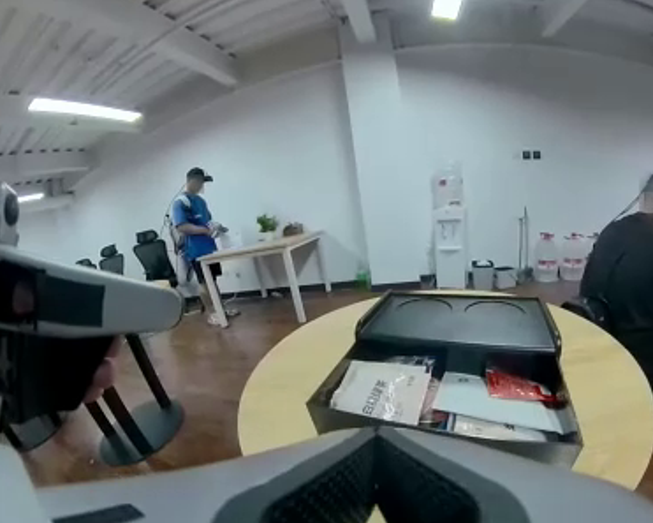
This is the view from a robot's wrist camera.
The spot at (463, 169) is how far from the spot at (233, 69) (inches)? 110.9 in
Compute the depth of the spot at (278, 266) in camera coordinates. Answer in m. 3.315 m
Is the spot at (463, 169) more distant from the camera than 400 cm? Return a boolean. false
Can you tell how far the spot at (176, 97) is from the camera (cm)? 324.2 cm
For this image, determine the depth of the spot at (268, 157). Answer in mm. 3074 mm
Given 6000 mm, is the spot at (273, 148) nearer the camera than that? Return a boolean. true
